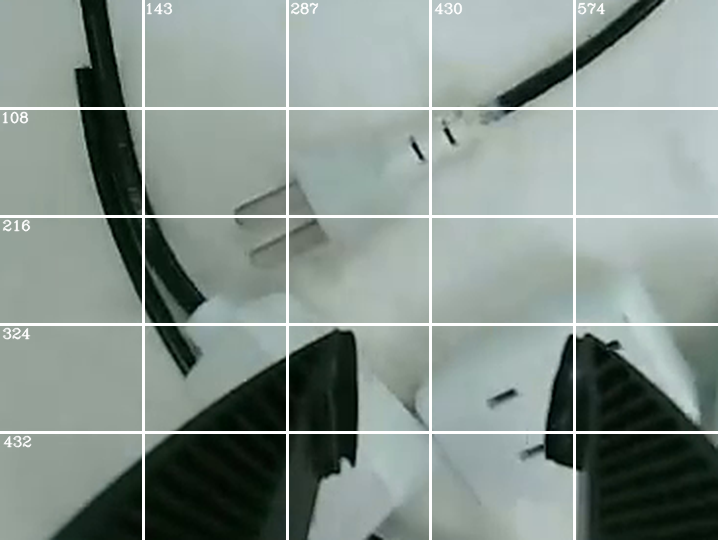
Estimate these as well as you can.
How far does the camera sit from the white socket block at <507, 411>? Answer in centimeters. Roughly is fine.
17 centimeters.
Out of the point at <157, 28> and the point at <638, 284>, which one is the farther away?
The point at <157, 28>.
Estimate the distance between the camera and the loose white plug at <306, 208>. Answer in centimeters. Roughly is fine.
19 centimeters.
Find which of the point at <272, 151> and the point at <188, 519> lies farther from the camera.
The point at <272, 151>.
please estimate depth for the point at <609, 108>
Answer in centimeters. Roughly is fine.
17 centimeters.
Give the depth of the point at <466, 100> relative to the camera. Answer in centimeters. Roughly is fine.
18 centimeters.
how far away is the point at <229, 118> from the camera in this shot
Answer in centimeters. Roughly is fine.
19 centimeters.
